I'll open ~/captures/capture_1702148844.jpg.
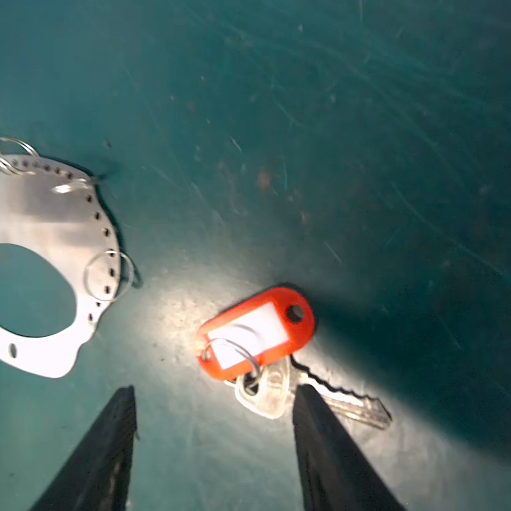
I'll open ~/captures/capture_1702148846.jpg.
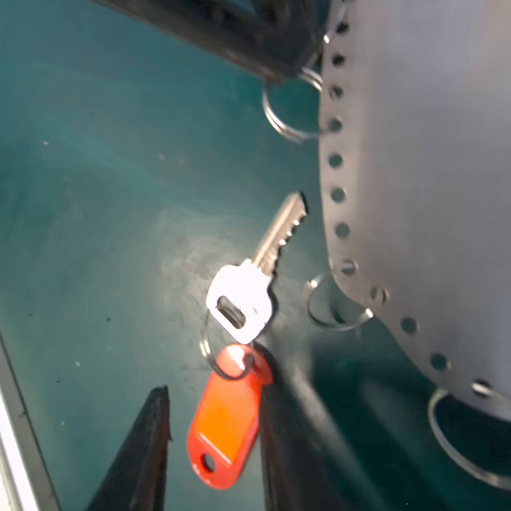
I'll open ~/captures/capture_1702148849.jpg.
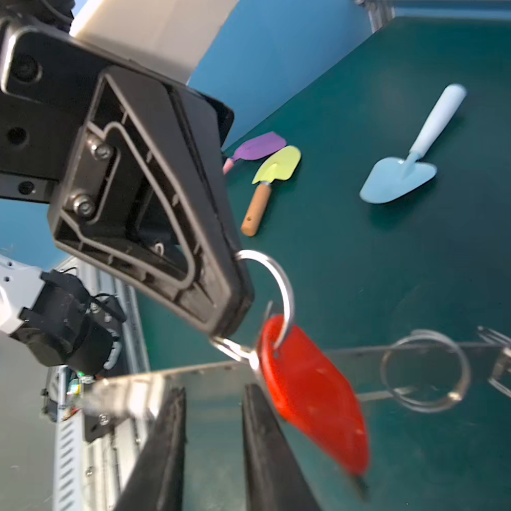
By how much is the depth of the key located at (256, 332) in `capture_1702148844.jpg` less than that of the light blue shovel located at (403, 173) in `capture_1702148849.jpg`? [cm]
30.8 cm
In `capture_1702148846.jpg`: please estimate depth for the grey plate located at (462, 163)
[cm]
About 9.7 cm
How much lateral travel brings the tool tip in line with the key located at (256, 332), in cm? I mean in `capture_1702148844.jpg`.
1.8 cm to the right
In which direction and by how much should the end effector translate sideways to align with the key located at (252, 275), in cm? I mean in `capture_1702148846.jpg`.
1.6 cm to the right
